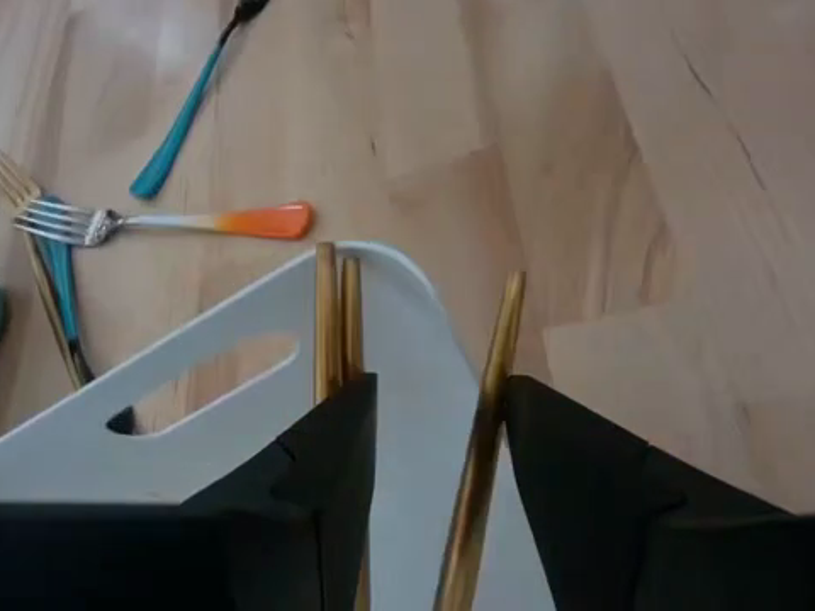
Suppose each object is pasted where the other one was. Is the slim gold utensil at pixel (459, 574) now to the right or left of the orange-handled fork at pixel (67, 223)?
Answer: left
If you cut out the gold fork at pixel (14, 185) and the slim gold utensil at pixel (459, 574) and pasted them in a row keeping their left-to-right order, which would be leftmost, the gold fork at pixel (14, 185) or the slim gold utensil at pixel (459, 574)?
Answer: the gold fork
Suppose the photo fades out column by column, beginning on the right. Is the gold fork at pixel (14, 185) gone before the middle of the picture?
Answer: no
